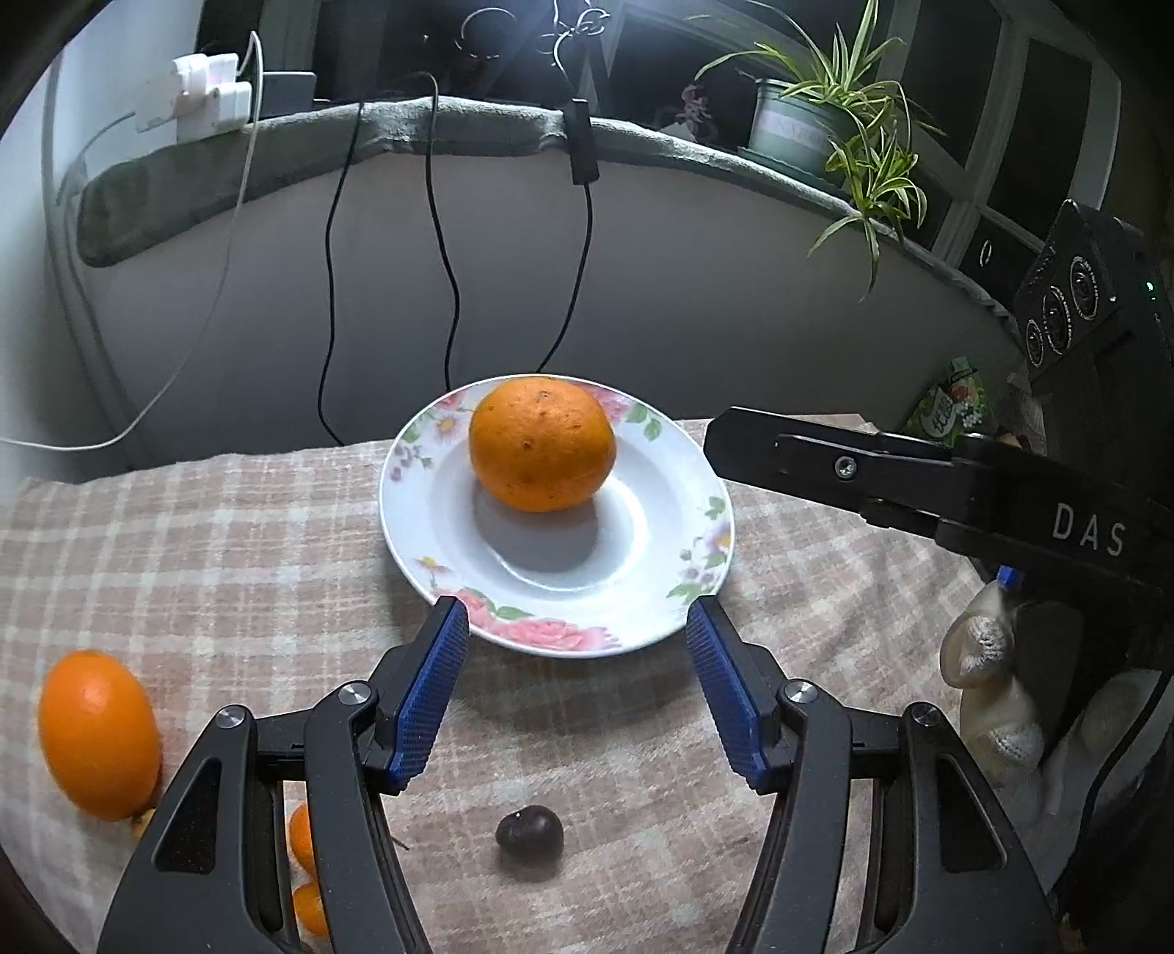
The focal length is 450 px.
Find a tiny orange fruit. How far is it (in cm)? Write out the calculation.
Location: (540, 435)
Opposite edges: (469, 452), (613, 434)
Apparent size = sqrt((613 - 469)^2 + (452 - 434)^2) = 145 px
Real size ≈ 6.9 cm
Distance = focal length * real size / apparent size = 450 * 6.9 / 145 = 21.4 cm
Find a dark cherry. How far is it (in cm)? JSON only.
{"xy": [532, 833], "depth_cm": 12.4}
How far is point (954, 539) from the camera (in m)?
0.057
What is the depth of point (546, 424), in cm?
20.1
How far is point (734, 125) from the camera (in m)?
0.769
